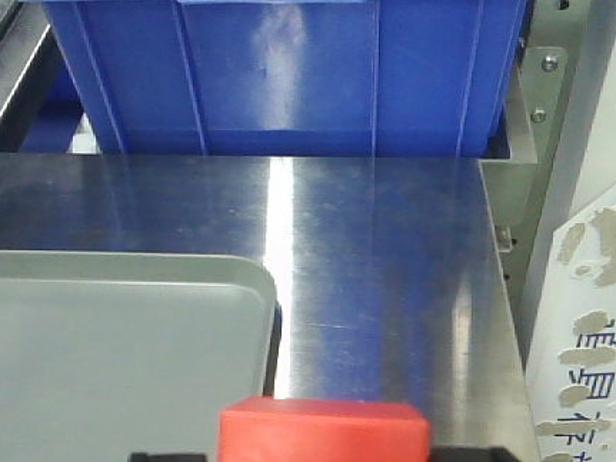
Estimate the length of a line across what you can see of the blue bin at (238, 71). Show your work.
Real size ≈ 32.0 cm
Opposite edges: (70, 71), (509, 71)
Size in pixels = 509 - 70 = 439 px
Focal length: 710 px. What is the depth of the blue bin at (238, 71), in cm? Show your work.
Distance = focal length * real size / size in pixels = 710 * 32.0 / 439 = 51.8 cm
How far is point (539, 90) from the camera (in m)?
0.656
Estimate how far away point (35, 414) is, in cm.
36.7
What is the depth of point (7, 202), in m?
0.523
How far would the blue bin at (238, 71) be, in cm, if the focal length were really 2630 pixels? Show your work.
Distance = focal length * real size / size in pixels = 2630 * 32.0 / 439 = 191.7 cm
